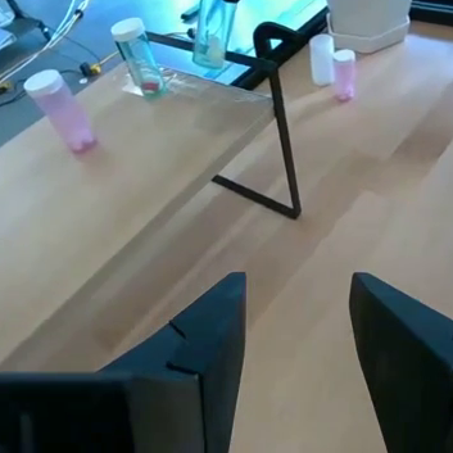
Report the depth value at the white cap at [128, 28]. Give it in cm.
33.5 centimetres
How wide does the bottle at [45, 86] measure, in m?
0.026 metres
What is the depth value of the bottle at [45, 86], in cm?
30.2 centimetres
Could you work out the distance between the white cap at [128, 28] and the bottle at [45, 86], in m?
0.084 metres
